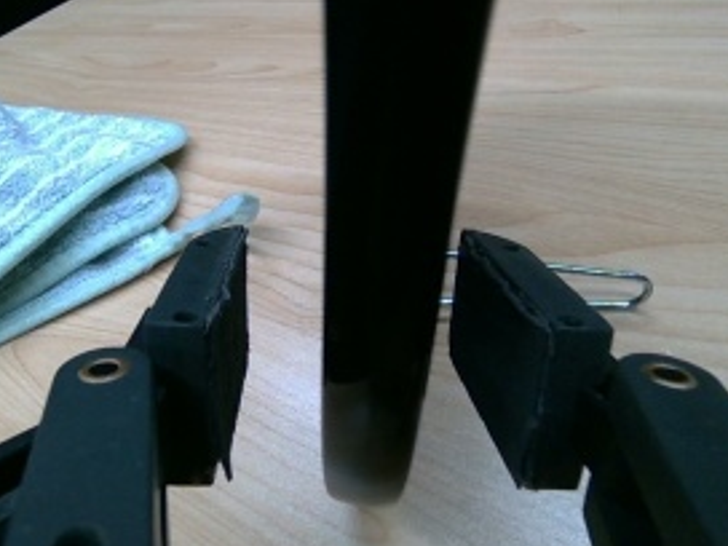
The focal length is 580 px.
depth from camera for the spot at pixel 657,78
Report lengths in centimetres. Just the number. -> 27.5
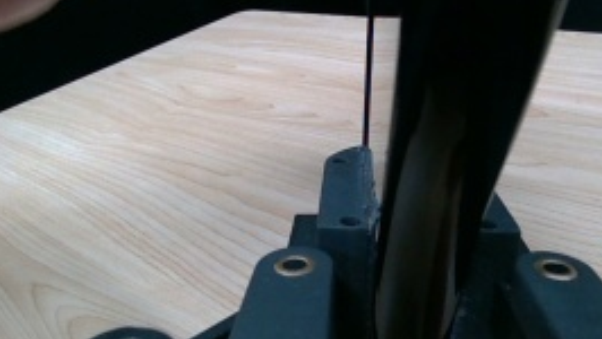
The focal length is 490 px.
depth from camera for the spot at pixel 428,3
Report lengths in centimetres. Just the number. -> 4.8
